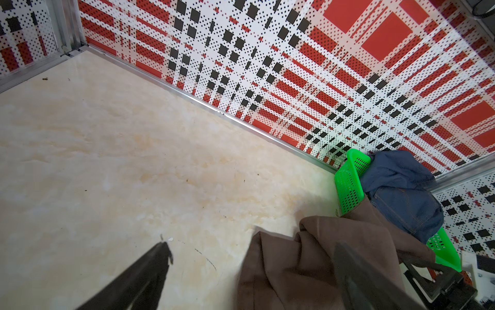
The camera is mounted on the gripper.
(1) The brown cloth at 287,277: still ahead of the fingertips after they advance 9.5 centimetres in the direction they face? (yes/no)
Solution: Yes.
(2) Is the brown cloth at 287,277 positioned to the left or right of the gripper in this frame?
Solution: Right.
